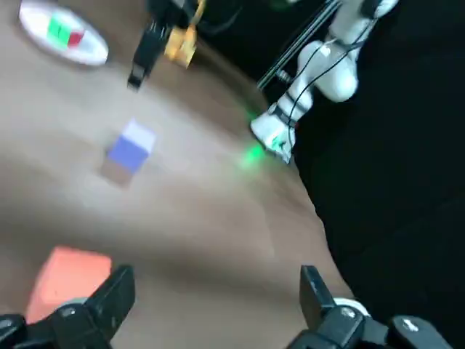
Question: Is the statement 'the orange foam block at x=71, y=273 is to the left of the gripper, as the camera sees it' false or true?
Answer: True

Question: Would a gripper nudging the purple block at x=125, y=153 straight to the image's vertical midline push it left or right?
Answer: Right

